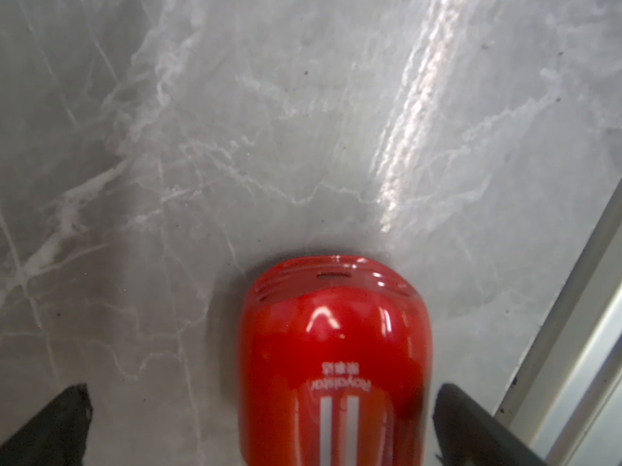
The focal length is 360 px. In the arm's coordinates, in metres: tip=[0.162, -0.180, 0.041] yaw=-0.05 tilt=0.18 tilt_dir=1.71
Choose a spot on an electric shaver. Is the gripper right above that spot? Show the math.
Electric shaver: pixel (333, 363)
Spot straight below the gripper: (263, 403)
Gap right in the picture ≈ 0.018 m
Gap up in the picture ≈ 0.012 m
Picture right, in the arm's axes = (cos(yaw), sin(yaw)) = (cos(-0.05), sin(-0.05)) = (0.999, -0.050)
Picture up, in the arm's axes = (-sin(yaw), cos(yaw)) = (0.050, 0.999)
Move = gap right × picture right + gap up × picture up = 0.018 × (0.999, -0.050) + 0.012 × (0.050, 0.999) = (0.019, 0.011) m
New position = tip + move = (0.162, -0.180) + (0.019, 0.011) = (0.181, -0.169) m
Distance to move = √(0.019² + 0.011²) = 0.022 m
Lined up (within 0.02 m)? 0.022 ≥ 0.02, so no
